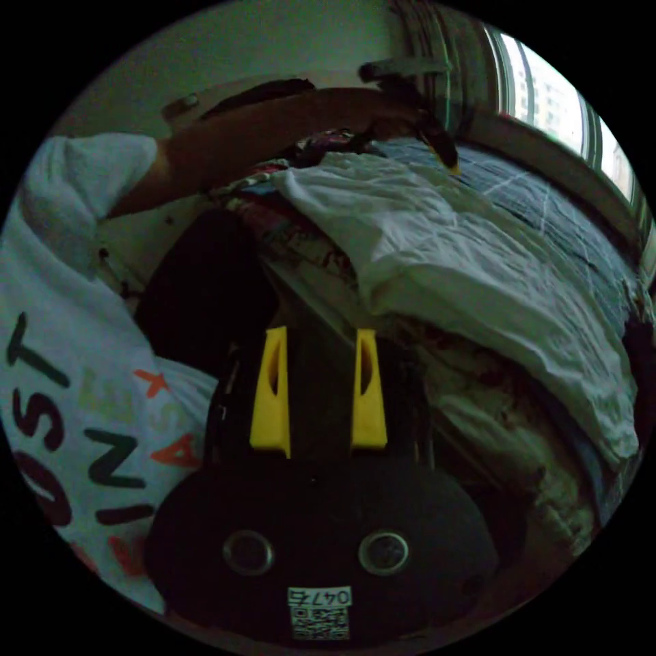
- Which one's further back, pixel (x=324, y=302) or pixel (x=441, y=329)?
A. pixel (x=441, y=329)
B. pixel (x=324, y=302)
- B
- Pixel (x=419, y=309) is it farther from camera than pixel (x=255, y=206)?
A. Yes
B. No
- B
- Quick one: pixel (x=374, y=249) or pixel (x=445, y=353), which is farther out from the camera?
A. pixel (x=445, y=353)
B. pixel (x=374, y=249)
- B
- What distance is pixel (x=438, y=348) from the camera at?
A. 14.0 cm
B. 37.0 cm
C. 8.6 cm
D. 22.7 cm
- D
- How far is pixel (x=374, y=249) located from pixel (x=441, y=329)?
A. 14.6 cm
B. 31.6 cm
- A
